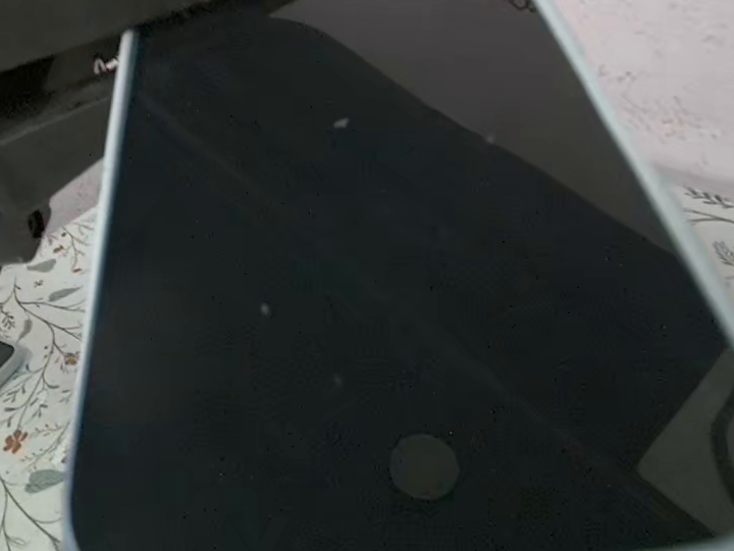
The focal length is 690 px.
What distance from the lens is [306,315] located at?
0.076m

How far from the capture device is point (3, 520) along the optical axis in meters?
0.408

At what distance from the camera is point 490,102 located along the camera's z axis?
0.097 m

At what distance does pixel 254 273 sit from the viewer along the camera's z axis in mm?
80

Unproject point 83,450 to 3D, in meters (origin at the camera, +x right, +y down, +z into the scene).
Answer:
(-0.029, 0.016, 0.066)

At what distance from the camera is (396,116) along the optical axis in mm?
96

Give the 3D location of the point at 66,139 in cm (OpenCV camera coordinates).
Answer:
(-6.3, -2.6, 13.2)

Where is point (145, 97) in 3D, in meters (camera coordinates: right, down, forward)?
(-0.035, -0.026, 0.102)

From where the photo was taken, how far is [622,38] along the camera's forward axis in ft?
1.867

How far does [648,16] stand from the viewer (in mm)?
548

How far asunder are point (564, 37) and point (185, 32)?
60 millimetres

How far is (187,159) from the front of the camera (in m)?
0.093

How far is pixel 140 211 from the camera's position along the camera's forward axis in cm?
8.7

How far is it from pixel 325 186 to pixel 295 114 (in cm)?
1.5
